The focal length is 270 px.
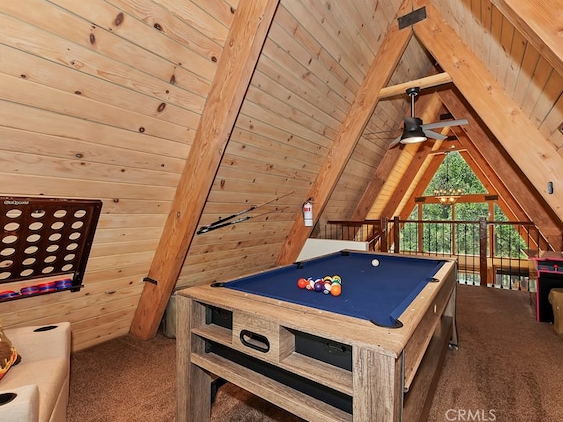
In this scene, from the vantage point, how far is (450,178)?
27.9 feet

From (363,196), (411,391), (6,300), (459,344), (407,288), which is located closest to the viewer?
(411,391)

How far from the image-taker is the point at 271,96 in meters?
2.35

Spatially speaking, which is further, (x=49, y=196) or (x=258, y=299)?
(x=49, y=196)

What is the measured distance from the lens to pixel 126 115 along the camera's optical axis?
1.71 m

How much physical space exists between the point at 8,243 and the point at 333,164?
9.56 ft

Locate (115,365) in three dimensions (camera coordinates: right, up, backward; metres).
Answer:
(-1.35, -1.26, -2.32)

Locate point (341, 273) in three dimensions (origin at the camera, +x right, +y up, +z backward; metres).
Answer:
(0.45, -0.47, -2.02)

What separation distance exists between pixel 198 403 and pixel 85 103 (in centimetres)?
176

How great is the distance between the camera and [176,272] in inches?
97.0

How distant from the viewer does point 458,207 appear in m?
8.59

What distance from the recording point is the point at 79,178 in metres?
1.78

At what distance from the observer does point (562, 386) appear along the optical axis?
178 centimetres

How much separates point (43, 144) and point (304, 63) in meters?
1.92

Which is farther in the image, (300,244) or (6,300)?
(300,244)

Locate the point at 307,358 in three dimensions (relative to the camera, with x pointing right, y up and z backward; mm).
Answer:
(116, -636, -1175)

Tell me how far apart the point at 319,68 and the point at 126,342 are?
317 cm

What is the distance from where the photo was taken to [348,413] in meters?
1.05

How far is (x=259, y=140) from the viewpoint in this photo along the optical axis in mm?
2560

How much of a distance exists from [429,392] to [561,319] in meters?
2.07

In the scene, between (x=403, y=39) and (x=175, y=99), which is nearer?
(x=175, y=99)

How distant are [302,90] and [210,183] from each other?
4.10 ft

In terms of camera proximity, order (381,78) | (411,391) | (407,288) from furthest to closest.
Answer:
(381,78)
(407,288)
(411,391)
